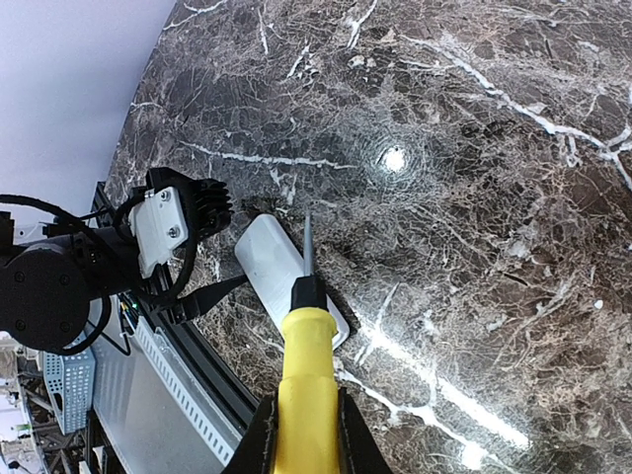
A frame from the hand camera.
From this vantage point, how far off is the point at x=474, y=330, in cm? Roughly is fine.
20 centimeters
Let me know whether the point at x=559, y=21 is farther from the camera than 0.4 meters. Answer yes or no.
no
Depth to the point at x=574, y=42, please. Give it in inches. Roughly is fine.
6 inches
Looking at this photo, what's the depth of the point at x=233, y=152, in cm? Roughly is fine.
36 centimeters
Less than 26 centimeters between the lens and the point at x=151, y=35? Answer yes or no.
no
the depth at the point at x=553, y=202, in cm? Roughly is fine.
17 centimeters
